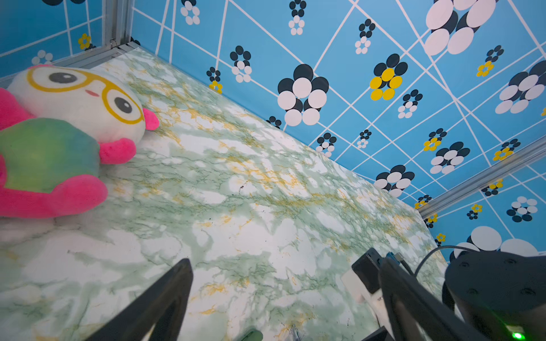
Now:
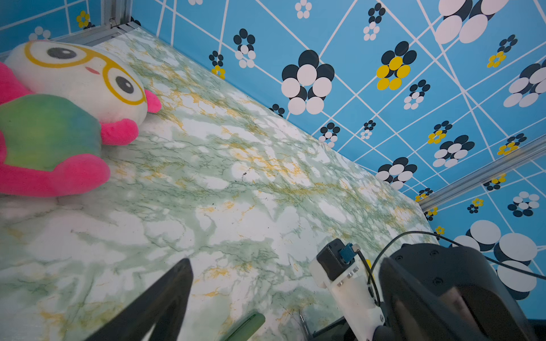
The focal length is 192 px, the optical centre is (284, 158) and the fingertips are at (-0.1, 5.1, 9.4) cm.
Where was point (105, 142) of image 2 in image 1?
[103, 162]
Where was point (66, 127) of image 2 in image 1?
[66, 149]
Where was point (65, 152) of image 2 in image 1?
[64, 174]
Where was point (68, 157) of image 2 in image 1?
[66, 178]
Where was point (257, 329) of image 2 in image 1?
out of view
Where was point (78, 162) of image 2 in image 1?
[76, 183]
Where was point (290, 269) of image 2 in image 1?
[288, 283]
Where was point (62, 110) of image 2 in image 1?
[62, 132]
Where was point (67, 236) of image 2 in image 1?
[64, 257]
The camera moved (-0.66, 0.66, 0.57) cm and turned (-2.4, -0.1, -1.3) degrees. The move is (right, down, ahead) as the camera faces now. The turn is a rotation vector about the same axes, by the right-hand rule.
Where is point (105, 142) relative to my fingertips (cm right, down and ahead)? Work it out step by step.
Same point in image 1: (103, 162)
Lens distortion: small
Corrected for the turn = (103, 162) rotated by (2.4, 0.1, 1.3) degrees = (104, 150)
Disparity in y = 150 - 142 = 8 px, too small to triangulate
Depth ≈ 22.8 cm
Right of the camera ≈ -21.6 cm
Down from the camera ≈ -1.7 cm
From the fingertips = (right, down, depth) - fingertips = (-21.6, -1.7, 22.8) - (-0.1, 5.1, 9.4) = (-21.5, -6.8, 13.4) cm
Would the fingertips close on that exact spot? no
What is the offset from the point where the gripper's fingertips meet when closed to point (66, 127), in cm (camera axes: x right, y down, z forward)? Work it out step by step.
Same point in image 1: (66, 149)
Lens distortion: small
Corrected for the turn = (66, 149) rotated by (2.4, 0.1, 1.3) degrees = (66, 136)
Disparity in y = 136 - 127 = 9 px, too small to triangulate
Depth ≈ 18.8 cm
Right of the camera ≈ -21.5 cm
Down from the camera ≈ -2.8 cm
From the fingertips = (right, down, depth) - fingertips = (-21.5, -2.8, 18.8) - (-0.1, 5.1, 9.4) = (-21.4, -7.9, 9.4) cm
Would the fingertips close on that exact spot? no
